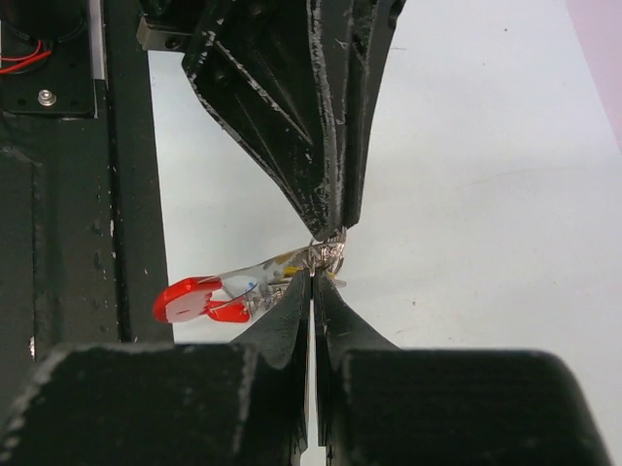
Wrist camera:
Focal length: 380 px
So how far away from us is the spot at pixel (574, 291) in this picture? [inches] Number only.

19.7

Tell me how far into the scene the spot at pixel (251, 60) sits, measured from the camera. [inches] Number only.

5.5

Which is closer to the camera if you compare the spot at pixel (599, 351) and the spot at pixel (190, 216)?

spot at pixel (190, 216)

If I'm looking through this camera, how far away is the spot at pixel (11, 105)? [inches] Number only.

13.0

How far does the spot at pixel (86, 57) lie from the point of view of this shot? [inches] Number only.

14.2

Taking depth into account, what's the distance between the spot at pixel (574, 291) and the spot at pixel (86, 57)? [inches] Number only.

24.9

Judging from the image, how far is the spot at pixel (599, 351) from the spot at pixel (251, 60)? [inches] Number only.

22.3

